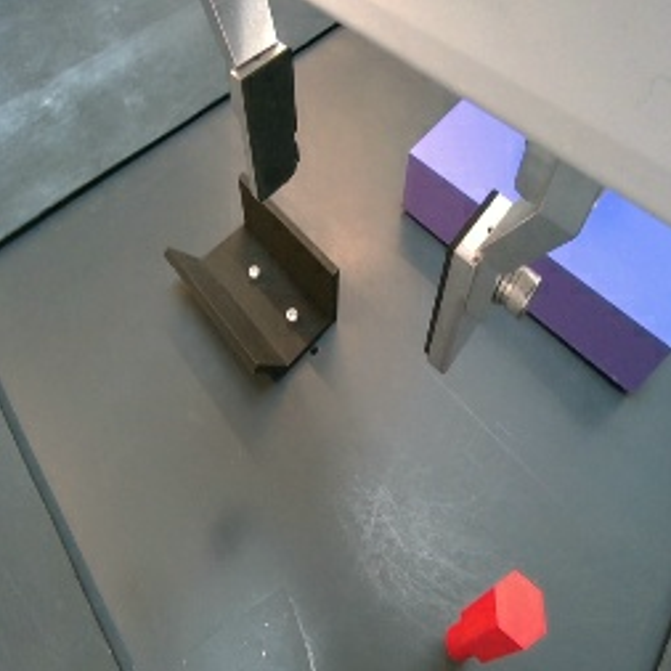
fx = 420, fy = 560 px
Query: What's the distance to the dark fixture seen at column 255, row 295 from the camera position?
Result: about 14.2 inches
Query: The dark fixture seen at column 255, row 295 and point column 582, row 468: distance?
Result: about 10.8 inches
Query: Guess how far point column 582, row 468 is from the lens.
Result: about 12.0 inches
Query: How far is point column 96, row 131 from point column 393, row 125?
Result: about 12.6 inches
